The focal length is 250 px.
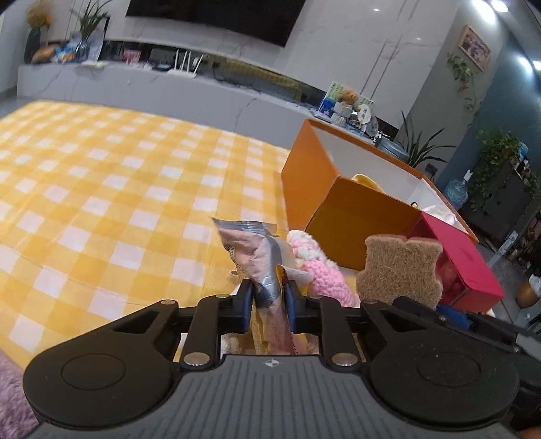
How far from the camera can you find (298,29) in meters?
1.395

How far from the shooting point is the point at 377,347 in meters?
0.071

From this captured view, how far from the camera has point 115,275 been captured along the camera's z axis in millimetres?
198

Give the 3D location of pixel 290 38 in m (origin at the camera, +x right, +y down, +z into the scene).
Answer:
(0.135, -1.360, 1.444)

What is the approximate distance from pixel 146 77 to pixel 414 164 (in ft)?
7.309

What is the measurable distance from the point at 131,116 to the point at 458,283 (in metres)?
0.625

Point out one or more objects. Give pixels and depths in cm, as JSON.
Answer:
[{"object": "yellow checked cloth", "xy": [101, 189], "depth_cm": 26.6}]

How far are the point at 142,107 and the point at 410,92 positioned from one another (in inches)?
83.76

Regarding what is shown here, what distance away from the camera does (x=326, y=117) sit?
1.757 metres

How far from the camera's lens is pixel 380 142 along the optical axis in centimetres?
165.2

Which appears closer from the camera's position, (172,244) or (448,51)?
(172,244)

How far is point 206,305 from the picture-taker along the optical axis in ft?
0.302

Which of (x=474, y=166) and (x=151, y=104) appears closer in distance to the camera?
(x=151, y=104)

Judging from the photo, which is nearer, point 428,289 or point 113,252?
point 428,289

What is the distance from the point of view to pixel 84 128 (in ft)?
1.161

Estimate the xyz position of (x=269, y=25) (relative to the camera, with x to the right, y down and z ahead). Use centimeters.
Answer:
(-1.7, -136.1, 130.7)

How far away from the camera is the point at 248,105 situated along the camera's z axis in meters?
1.541

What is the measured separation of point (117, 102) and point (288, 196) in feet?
5.704
